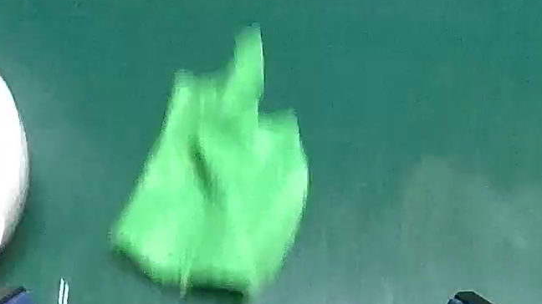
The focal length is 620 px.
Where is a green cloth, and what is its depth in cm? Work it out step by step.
Position in the image: (217, 179)
Edge pixels: (157, 135), (307, 198)
Size in the image = √((307 - 157)² + (198 - 135)²) = 163 px
Physical size ≈ 7.6 cm
Distance = focal length × physical size / size in the image = 620 × 7.6 / 163 = 28.9 cm
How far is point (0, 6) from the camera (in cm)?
34.7
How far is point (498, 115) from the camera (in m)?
0.31
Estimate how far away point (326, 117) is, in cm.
31.0
